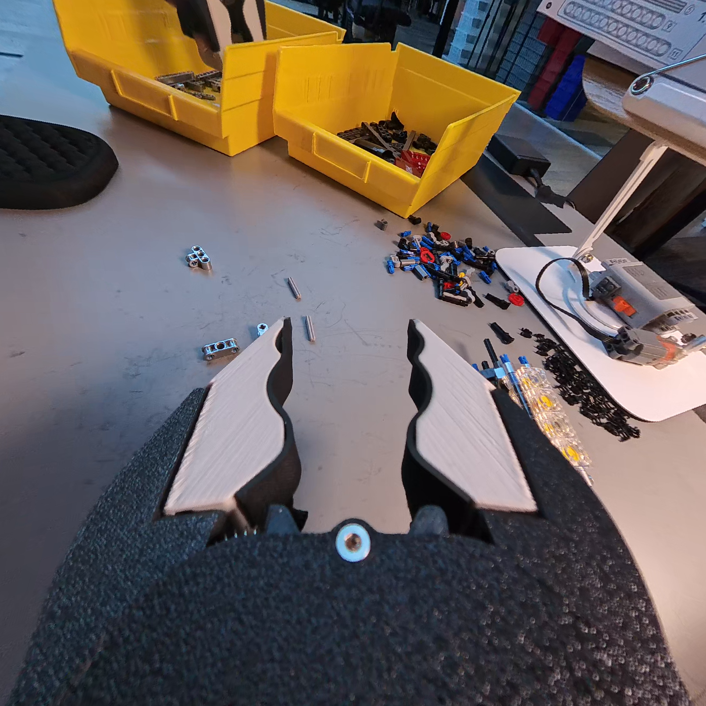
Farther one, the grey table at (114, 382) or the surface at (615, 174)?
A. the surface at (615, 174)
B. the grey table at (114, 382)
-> A. the surface at (615, 174)
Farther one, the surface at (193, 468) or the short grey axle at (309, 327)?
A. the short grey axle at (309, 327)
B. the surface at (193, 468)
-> A. the short grey axle at (309, 327)
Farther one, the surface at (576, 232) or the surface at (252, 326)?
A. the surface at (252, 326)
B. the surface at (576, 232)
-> B. the surface at (576, 232)
